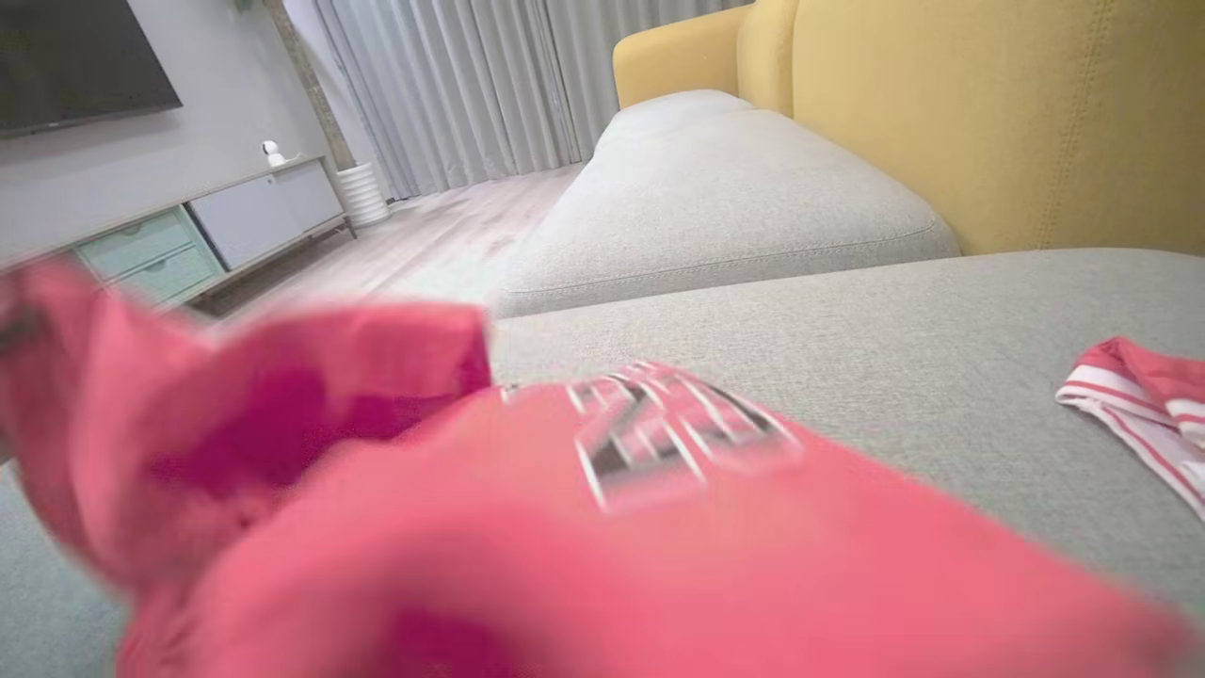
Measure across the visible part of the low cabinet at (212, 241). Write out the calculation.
Actual size: about 36.4 cm
Endpoints: (195, 196), (227, 281)
Size in pixels = sqrt((227 - 195)^2 + (281 - 196)^2) = 91 px
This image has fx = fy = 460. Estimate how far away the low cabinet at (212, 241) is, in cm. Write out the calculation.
Depth = focal length * actual size / size in pixels = 460 * 36.4 / 91 = 184.0 cm
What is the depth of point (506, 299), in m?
0.59
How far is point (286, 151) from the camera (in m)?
2.76
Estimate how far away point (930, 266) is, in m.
0.34
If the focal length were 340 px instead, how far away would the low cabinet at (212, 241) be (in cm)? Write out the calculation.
Depth = focal length * actual size / size in pixels = 340 * 36.4 / 91 = 136.0 cm
